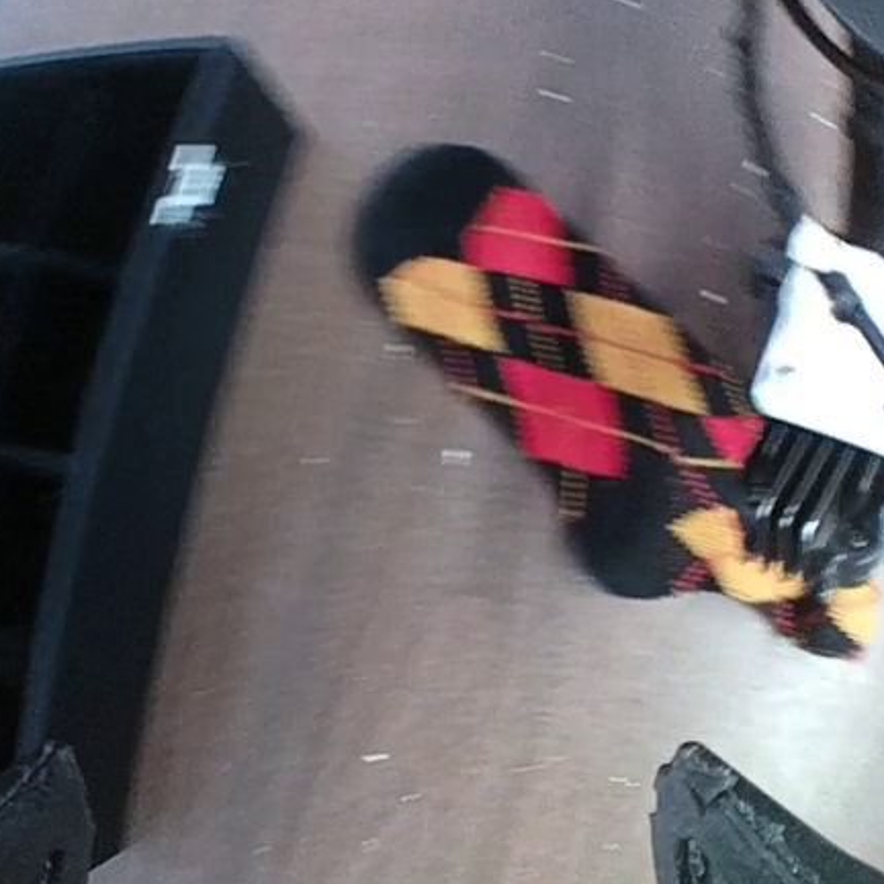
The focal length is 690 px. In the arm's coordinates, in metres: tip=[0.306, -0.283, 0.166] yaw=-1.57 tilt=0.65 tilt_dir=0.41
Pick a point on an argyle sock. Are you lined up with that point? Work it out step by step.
Argyle sock: at (635, 420)
Going straight down, the gripper lands at: (496, 647)
Offset right in the picture ≈ 0.052 m
Offset up in the picture ≈ 0.082 m
Picture right, in the arm's axes = (cos(yaw), sin(yaw)) = (cos(-1.57), sin(-1.57)) = (0.001, -1.000)
Picture up, in the arm's axes = (-sin(yaw), cos(yaw)) = (1.000, 0.001)
Move = offset right × picture right + offset up × picture up = 0.052 × (0.001, -1.000) + 0.082 × (1.000, 0.001) = (0.082, -0.052) m
Target = tip + move = (0.306, -0.283) + (0.082, -0.052) = (0.388, -0.335) m
Distance to move = √(0.082² + (-0.052)²) = 0.097 m
Lined up (within 0.02 m)? 0.097 ≥ 0.02, so no
